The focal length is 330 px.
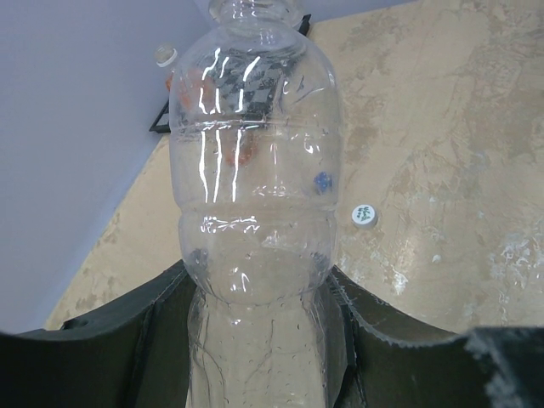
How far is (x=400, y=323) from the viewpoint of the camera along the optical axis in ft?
0.249

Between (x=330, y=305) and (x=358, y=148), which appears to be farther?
(x=358, y=148)

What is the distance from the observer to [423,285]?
1.155ft

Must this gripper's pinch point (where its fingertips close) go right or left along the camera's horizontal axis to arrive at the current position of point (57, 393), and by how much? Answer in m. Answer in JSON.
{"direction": "left", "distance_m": 0.027}

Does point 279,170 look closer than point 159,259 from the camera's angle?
Yes

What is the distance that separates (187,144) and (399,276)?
33.2 cm

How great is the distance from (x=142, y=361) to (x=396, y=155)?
0.437 meters

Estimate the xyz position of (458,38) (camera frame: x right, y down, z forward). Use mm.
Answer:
(291, -270, 525)

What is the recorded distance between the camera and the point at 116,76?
0.686 meters

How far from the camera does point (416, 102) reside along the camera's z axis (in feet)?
1.612

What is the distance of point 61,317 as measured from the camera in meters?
0.568

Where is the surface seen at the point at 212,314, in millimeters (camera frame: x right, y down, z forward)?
(-19, 31, 94)

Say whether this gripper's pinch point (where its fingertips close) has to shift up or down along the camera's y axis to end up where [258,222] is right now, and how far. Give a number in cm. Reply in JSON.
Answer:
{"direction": "up", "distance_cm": 2.0}

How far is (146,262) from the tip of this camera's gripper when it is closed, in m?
0.460

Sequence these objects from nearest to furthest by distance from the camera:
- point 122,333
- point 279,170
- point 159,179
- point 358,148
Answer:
point 122,333 → point 279,170 → point 358,148 → point 159,179

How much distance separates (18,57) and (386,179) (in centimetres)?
62.1

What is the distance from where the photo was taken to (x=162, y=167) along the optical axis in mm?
681

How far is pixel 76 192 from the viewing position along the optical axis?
2.090 ft

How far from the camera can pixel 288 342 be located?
0.095 metres

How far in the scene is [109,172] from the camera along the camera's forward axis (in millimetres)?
688

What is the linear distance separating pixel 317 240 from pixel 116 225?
0.637m

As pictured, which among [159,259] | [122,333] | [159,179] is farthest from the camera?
[159,179]

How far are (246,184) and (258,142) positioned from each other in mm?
12

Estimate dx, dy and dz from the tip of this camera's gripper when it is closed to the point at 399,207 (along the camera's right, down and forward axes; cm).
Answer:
(16.1, -2.3, 26.3)

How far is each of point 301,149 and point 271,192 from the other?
15mm

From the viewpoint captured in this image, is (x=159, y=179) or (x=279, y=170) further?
(x=159, y=179)

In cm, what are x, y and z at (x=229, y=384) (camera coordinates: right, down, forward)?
(-1.4, 5.2, 9.6)
